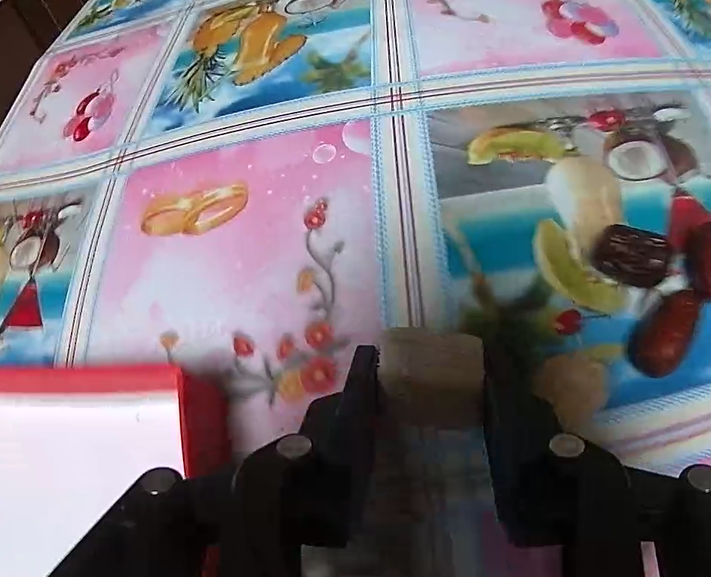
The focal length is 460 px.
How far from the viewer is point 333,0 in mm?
234

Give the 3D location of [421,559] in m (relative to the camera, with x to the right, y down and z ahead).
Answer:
(0.015, 0.075, 0.111)

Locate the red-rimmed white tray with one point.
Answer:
(25, 482)

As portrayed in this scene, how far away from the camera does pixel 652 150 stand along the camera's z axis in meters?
0.145

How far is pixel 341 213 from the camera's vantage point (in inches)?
6.46

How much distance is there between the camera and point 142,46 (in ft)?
0.862

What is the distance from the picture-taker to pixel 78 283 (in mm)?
182

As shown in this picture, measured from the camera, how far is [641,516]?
0.201 ft

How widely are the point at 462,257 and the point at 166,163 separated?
0.144 m

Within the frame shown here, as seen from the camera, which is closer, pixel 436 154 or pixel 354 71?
pixel 436 154

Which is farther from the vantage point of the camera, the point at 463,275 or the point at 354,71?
the point at 354,71

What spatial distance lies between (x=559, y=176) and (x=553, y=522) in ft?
0.405

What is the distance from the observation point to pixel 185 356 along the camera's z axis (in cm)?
15.4

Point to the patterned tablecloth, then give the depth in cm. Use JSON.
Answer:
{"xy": [256, 273], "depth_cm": 16.2}

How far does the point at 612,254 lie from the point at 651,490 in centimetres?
7.8

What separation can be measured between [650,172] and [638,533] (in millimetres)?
138

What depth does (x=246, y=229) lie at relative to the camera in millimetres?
171

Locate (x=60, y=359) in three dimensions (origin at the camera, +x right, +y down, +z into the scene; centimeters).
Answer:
(-12.7, 3.3, 16.7)

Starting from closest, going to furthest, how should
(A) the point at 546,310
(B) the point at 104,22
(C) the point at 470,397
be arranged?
(C) the point at 470,397
(A) the point at 546,310
(B) the point at 104,22
